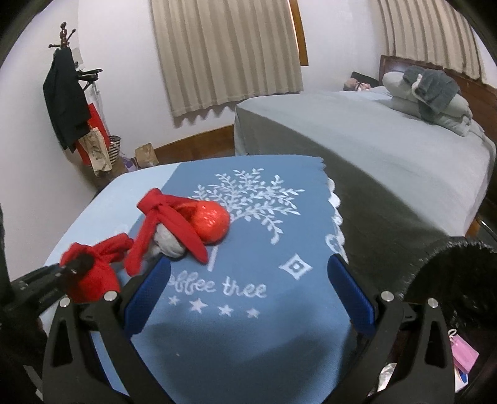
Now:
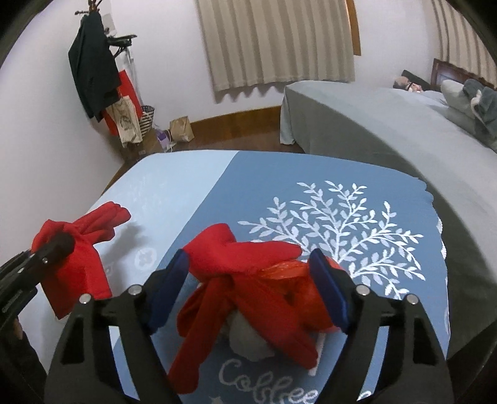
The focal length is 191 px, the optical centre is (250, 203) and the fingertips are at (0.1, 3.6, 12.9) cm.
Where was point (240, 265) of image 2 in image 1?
[163, 201]
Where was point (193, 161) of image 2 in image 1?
[150, 173]
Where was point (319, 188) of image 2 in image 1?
[228, 175]
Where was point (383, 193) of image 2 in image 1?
[278, 170]
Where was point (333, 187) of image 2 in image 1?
[238, 173]
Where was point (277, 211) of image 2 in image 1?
[199, 191]
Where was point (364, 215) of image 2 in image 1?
[256, 185]
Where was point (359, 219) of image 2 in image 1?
[251, 187]
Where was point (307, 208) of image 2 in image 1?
[218, 187]
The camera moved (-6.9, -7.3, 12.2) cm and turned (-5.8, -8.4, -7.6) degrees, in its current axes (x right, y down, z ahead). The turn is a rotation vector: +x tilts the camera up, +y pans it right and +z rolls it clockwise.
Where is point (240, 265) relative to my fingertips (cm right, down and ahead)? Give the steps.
Same point in image 1: (163, 201)
Lens distortion: small
Corrected for the turn = (163, 201) rotated by (5.8, 8.4, 7.6) degrees = (196, 173)
Disparity in y = 173 - 265 = -92 px
Pixels from centre = 173 - 203 = -30 px
Depth = (focal length * move down - pixels from centre * move ahead) / disparity = (191 * (-7.3) - (-30) * 12.2) / (-92) = (-1394.3 - (-366)) / (-92) = -1028.3 / (-92) = 11.2 cm
Right of the camera = (x - centre x) * depth / focal length = (240 - 250) * 11.2 / 191 = -0.6 cm
Down from the camera = (y - centre y) * depth / focal length = (265 - 203) * 11.2 / 191 = 3.6 cm
Offset = (right, down, depth) - fingertips = (-0.6, 3.6, 11.2) - (0.1, 3.6, 12.9) = (-0.7, 0.0, -1.7) cm
Between the fingers? yes
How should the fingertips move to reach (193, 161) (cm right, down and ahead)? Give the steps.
Same point in image 1: (150, 173)
Lens distortion: too large to triangulate
Depth: about 33.8 cm
Right of the camera: about -10.5 cm
Down from the camera: about -7.9 cm
Offset = (right, down, depth) - fingertips = (-10.5, -7.9, 33.8) - (0.1, 3.6, 12.9) = (-10.6, -11.5, 20.9) cm
Between the fingers? no
